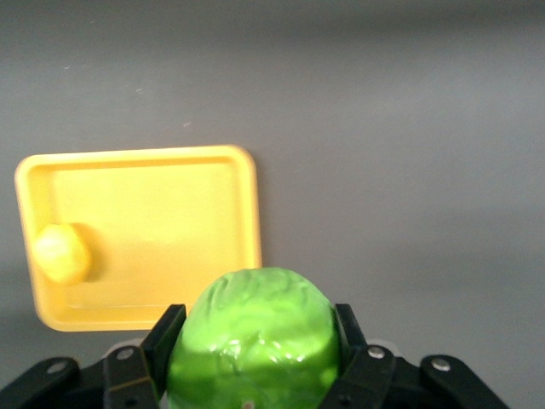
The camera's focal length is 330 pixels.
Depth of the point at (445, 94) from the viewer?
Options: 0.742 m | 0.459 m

0.459 m

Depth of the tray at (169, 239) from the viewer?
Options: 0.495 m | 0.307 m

0.495 m

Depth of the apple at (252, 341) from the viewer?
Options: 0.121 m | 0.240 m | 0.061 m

0.121 m

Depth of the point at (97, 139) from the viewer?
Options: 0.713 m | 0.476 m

0.476 m

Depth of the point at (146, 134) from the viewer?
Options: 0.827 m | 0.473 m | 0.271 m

0.473 m

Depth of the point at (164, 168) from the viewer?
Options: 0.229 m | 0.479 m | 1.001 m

0.479 m

